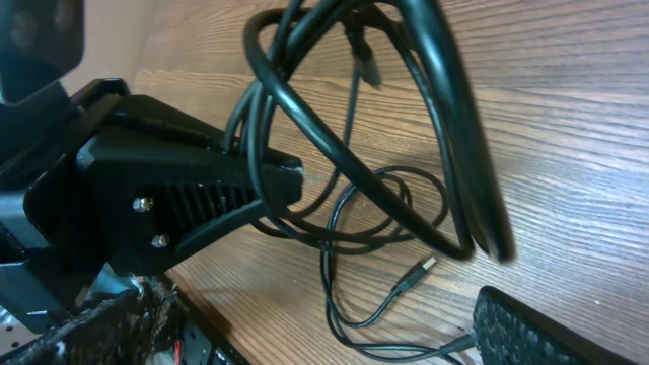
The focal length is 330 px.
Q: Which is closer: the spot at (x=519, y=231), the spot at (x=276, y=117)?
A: spot at (x=519, y=231)
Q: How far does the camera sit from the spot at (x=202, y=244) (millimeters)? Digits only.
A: 146
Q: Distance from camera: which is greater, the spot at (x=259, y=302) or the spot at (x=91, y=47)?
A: spot at (x=91, y=47)
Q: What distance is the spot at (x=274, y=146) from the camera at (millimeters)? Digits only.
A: 449
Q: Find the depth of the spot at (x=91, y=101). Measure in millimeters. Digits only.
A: 144
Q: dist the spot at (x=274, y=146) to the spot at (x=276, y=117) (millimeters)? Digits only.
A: 43
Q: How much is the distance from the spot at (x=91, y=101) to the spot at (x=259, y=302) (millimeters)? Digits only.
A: 329
